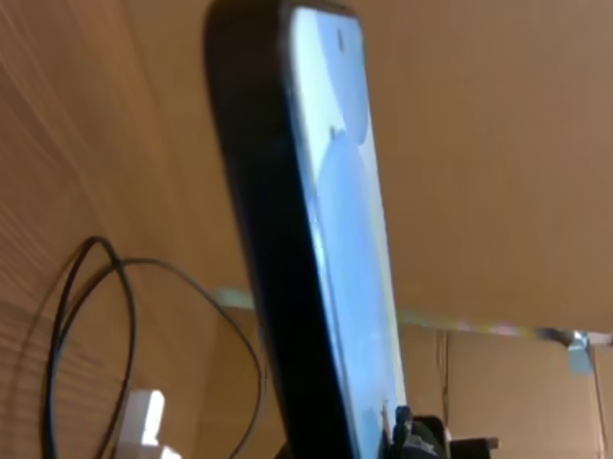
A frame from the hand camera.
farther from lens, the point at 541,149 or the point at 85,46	point at 541,149
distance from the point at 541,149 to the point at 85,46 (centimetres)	45.0
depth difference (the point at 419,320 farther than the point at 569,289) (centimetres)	17.7
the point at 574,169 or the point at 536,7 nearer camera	point at 536,7
